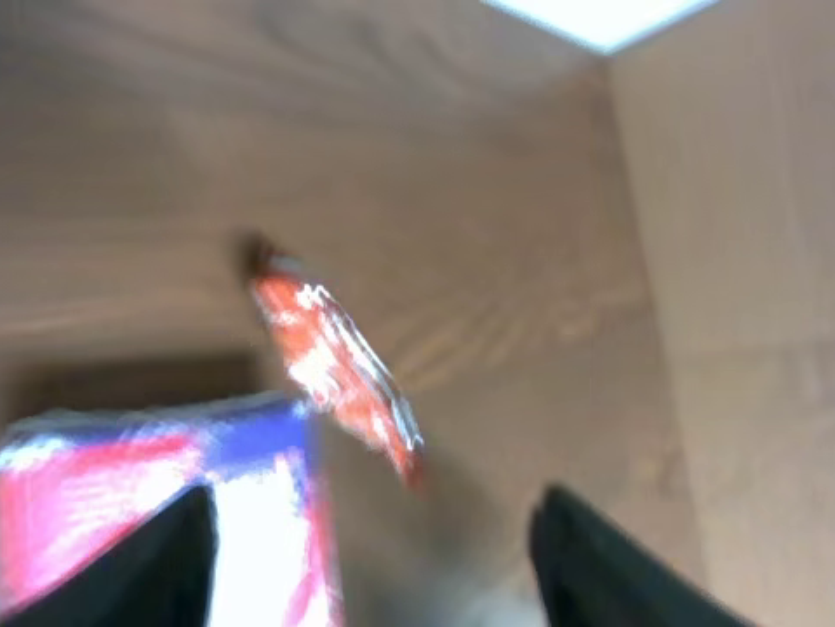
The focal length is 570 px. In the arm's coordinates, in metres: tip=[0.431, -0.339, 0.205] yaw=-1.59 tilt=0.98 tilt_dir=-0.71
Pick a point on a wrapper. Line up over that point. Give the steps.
Wrapper: at (86, 469)
Spot straight below the gripper: (75, 479)
Gap right in the image ≈ 0.003 m
Gap up in the image ≈ 0.003 m
Image right, in the arm's axes = (cos(yaw), sin(yaw)) = (cos(-1.59), sin(-1.59)) = (-0.019, -1.000)
Image up, in the arm's axes = (-sin(yaw), cos(yaw)) = (1.000, -0.019)
Move = gap right × image right + gap up × image up = 0.003 × (-0.019, -1.000) + 0.003 × (1.000, -0.019) = (0.003, -0.003) m
Target = tip + move = (0.431, -0.339) + (0.003, -0.003) = (0.434, -0.342) m
Distance to move = √(0.003² + (-0.003)²) = 0.004 m
Lined up before moving (within 0.02 m)? 0.004 < 0.02, so yes
